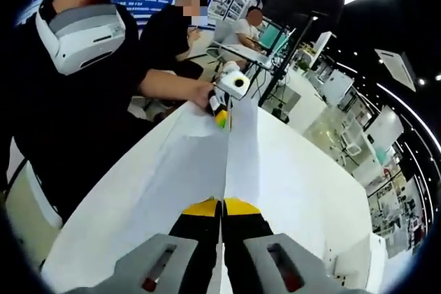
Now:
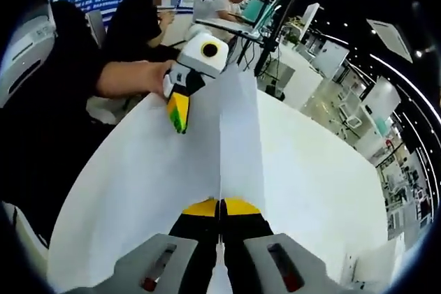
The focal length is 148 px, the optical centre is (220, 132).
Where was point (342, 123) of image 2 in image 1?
[342, 150]
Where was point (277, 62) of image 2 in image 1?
[286, 87]
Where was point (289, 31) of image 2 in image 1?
[301, 57]
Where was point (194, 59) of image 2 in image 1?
[228, 87]
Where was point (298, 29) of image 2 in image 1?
[309, 56]
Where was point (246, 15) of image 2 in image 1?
[262, 41]
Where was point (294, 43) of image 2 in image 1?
[304, 70]
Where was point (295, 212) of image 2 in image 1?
[282, 197]
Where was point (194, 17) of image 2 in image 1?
[215, 35]
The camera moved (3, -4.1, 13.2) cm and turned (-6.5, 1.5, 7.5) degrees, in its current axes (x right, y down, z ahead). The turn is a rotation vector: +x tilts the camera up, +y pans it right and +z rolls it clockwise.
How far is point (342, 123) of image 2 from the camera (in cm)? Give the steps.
Match in image 1: (342, 150)
Lens distortion: too large to triangulate
Depth by eye: about 244.5 cm
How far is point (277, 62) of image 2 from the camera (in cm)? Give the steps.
Match in image 1: (286, 87)
Lens distortion: too large to triangulate
Depth by eye: about 164.4 cm
